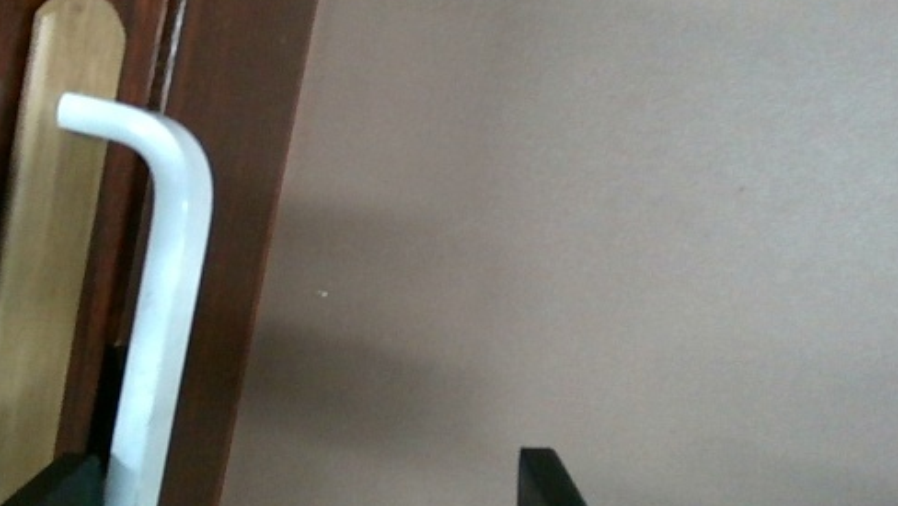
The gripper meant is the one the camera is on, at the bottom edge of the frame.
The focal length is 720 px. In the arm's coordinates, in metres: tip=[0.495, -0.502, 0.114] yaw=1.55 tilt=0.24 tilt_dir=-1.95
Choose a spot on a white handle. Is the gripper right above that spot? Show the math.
White handle: pixel (183, 208)
Spot straight below the gripper: (398, 369)
Gap right in the image ≈ -0.015 m
Gap up in the image ≈ 0.064 m
Image right, in the arm's axes = (cos(yaw), sin(yaw)) = (cos(1.55), sin(1.55)) = (0.021, 1.000)
Image up, in the arm's axes = (-sin(yaw), cos(yaw)) = (-1.000, 0.021)
Move = gap right * image right + gap up * image up = -0.015 * (0.021, 1.000) + 0.064 * (-1.000, 0.021) = (-0.064, -0.014) m
Goal = tip + move = (0.495, -0.502) + (-0.064, -0.014) = (0.431, -0.516) m
Length of the move = sqrt((-0.064)^2 + (-0.014)^2) = 0.066 m
Lined up (within 0.02 m)? 0.066 >= 0.02, so no
